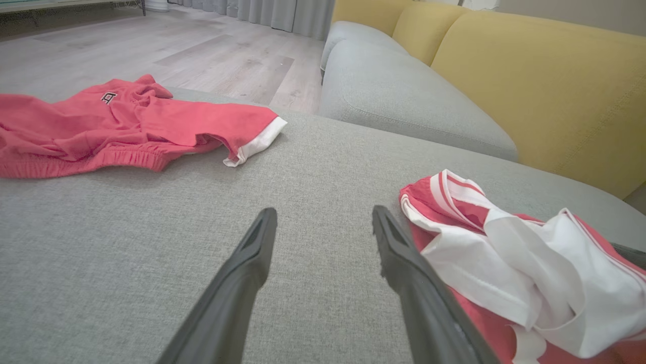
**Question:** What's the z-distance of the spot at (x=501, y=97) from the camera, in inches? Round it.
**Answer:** 34 in or so.

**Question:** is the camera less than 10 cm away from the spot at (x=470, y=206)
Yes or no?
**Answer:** no

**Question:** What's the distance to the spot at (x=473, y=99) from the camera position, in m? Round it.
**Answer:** Maybe 1.01 m.

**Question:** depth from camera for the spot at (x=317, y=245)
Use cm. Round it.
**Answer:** The depth is 21 cm.

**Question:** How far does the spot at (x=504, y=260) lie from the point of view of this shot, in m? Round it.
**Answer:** Roughly 0.16 m.

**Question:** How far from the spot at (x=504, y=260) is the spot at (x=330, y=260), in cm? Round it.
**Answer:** Roughly 12 cm.

